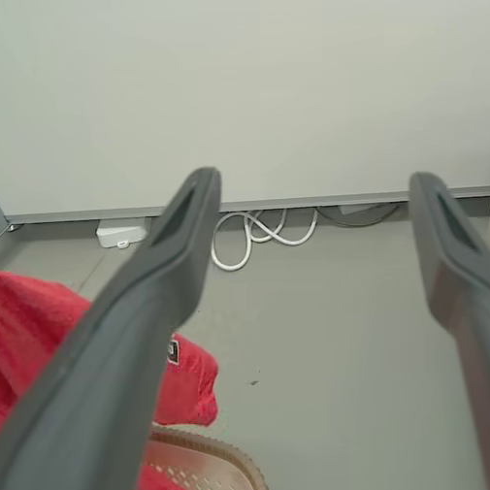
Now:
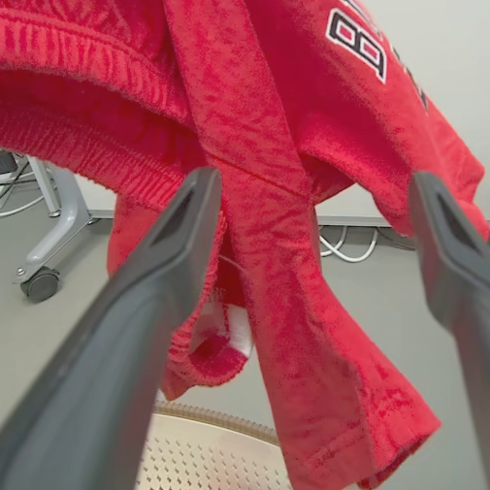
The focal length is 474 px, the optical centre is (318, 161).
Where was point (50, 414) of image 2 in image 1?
on the gripper
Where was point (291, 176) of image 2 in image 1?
moved
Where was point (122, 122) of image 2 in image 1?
moved
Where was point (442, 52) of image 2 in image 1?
[364, 19]
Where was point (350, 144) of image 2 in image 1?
moved
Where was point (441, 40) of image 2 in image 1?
[362, 5]
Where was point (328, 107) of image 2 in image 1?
moved
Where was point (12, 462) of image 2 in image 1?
on the gripper
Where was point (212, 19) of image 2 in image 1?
moved
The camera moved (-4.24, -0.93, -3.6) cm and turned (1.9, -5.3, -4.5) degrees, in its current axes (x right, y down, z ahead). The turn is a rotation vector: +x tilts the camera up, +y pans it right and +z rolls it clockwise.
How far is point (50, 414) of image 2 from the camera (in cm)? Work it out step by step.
Match in image 1: it moves with the camera, so can't triangulate
Depth by eye ≈ 5.6 cm
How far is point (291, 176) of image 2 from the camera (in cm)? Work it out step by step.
Match in image 1: it moved, so can't triangulate
Depth by eye ≈ 15.9 cm
